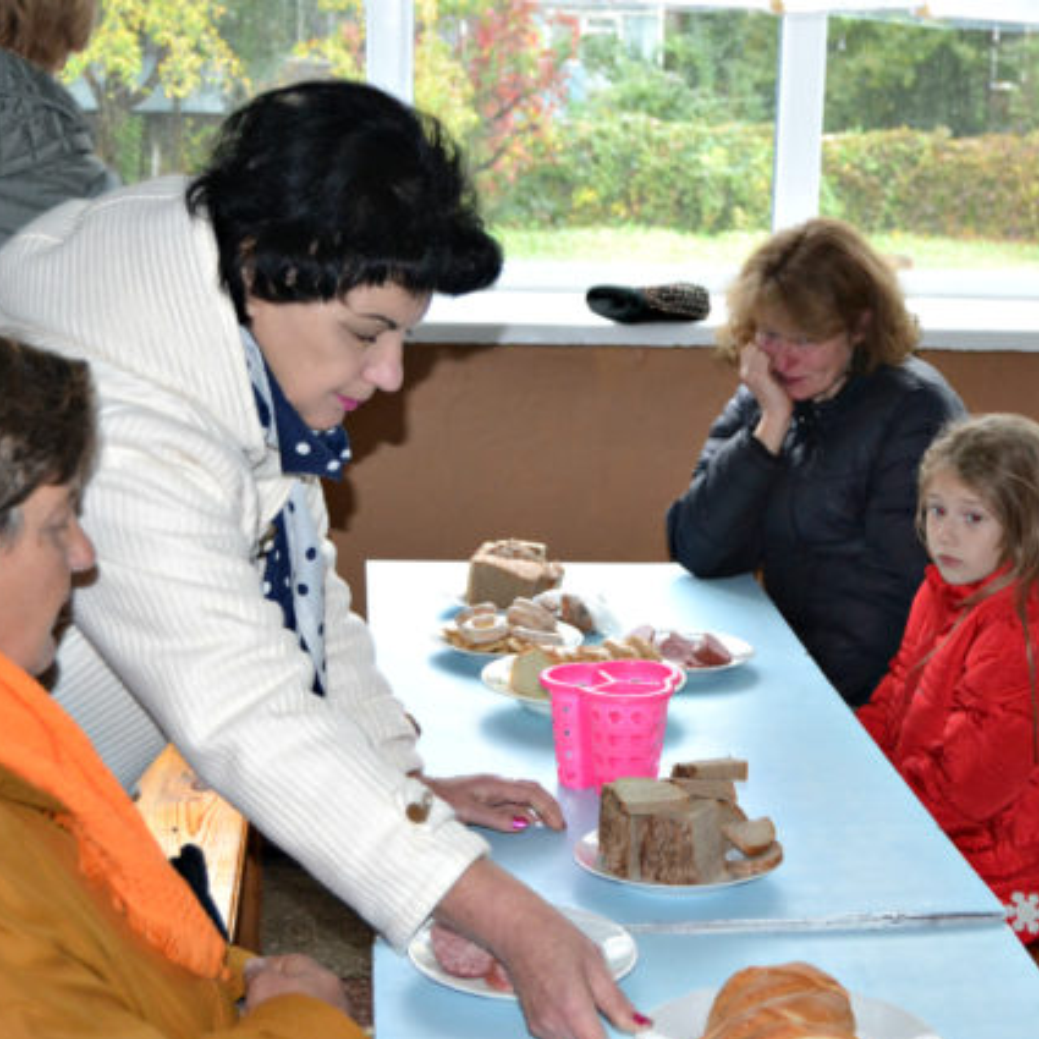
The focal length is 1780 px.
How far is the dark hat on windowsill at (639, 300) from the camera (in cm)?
409.4
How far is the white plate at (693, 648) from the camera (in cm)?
279.7
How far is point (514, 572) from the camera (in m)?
3.078
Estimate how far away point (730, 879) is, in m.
1.944
